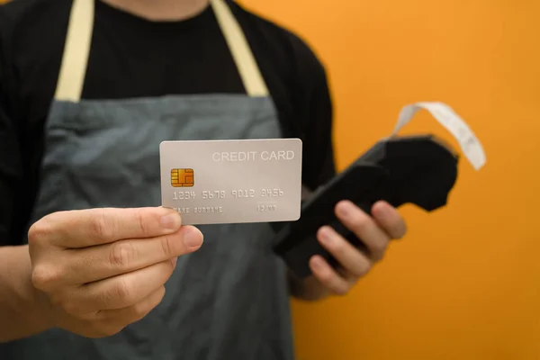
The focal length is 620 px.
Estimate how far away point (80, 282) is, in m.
0.374
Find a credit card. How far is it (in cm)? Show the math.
Pixel: (231, 180)
Edge pixels: (161, 178), (300, 180)
Apparent size = √((300 - 161)² + (180 - 178)²) = 139 px
Physical size ≈ 8.5 cm
Depth = focal length × physical size / apparent size = 620 × 8.5 / 139 = 37.9 cm
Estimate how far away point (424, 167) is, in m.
0.469
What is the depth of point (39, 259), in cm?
37.7
